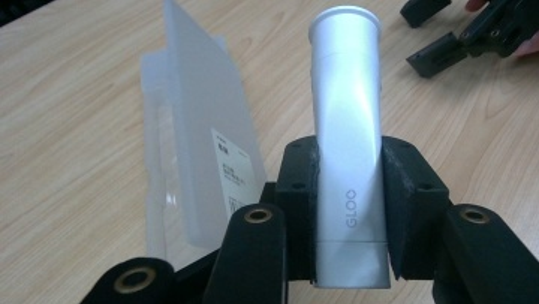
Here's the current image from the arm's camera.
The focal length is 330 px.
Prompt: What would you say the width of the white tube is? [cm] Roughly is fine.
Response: 2 centimeters

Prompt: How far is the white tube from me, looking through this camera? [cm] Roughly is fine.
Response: 9 centimeters

